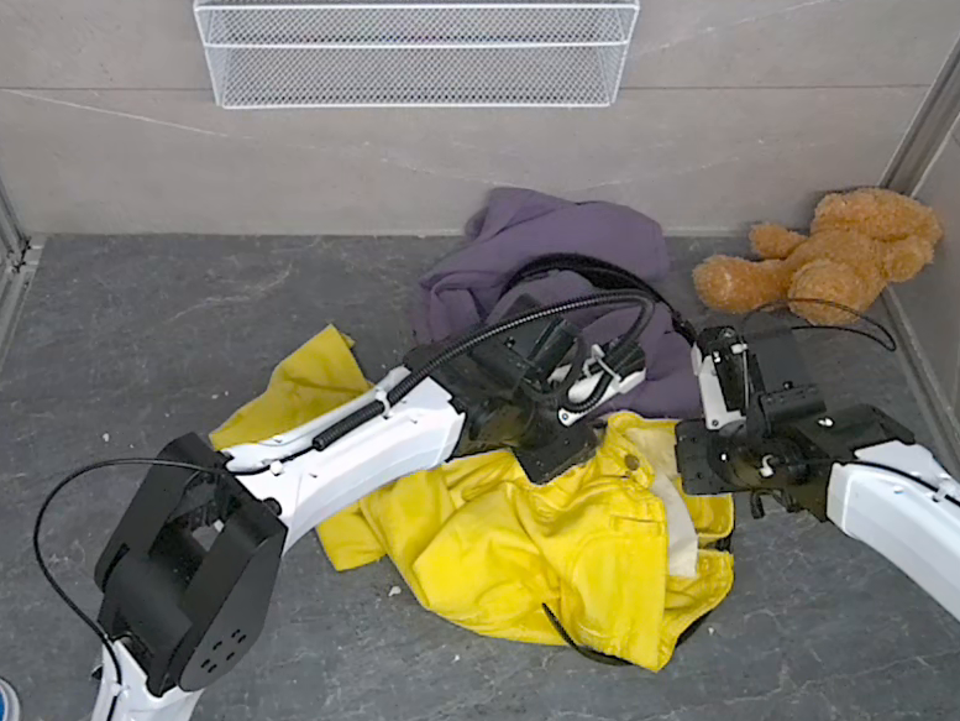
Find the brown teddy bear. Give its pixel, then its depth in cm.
(858, 245), 110.9 cm
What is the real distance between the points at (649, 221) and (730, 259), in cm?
16.1
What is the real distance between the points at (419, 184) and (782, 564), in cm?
62.7
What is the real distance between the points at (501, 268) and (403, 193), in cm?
16.9
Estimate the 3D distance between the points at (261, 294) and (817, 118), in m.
0.74
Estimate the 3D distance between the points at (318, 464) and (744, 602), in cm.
57.2
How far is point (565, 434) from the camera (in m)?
0.80
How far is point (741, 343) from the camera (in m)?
0.70
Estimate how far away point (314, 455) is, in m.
0.56
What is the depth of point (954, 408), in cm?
111.8
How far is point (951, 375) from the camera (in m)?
1.11
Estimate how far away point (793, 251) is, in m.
1.16
